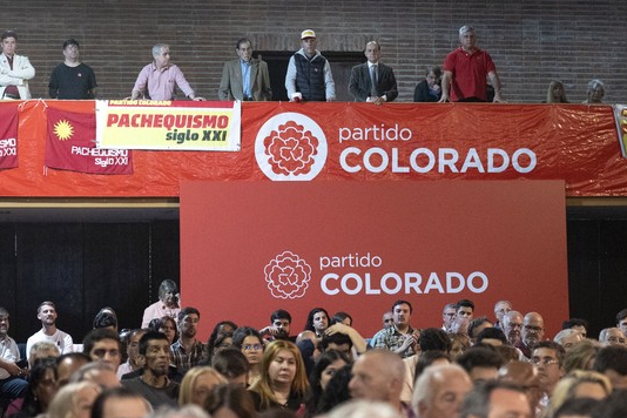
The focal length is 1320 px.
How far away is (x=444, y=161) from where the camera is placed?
16.9 metres

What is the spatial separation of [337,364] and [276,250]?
8.08 m

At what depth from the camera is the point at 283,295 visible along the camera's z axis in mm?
16208

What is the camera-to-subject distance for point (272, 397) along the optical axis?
880 centimetres

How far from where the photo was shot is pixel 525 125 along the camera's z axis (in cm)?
1712

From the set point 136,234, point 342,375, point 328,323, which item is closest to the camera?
point 342,375

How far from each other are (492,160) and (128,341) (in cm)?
633

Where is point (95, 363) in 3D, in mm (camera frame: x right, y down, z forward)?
(-1148, 814, 6995)

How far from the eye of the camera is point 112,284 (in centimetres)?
2079

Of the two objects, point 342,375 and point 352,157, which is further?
point 352,157

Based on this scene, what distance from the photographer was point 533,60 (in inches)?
902

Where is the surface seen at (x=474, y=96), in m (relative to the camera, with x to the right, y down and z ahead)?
(2.19, -1.52, 17.92)

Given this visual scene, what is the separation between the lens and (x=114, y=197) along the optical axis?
647 inches

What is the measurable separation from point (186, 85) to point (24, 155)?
2.59 meters

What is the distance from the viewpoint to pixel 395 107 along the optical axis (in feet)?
55.2

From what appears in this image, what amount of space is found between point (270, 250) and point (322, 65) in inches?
123

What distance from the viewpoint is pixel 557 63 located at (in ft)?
75.4

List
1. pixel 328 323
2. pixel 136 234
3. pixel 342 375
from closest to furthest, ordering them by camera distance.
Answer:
1. pixel 342 375
2. pixel 328 323
3. pixel 136 234

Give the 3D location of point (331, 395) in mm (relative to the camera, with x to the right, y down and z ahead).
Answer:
(101, 1032, 7320)

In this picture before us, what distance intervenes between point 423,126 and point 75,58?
4992 millimetres

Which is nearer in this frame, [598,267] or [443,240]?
[443,240]

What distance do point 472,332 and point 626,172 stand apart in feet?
19.5

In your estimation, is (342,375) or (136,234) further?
(136,234)
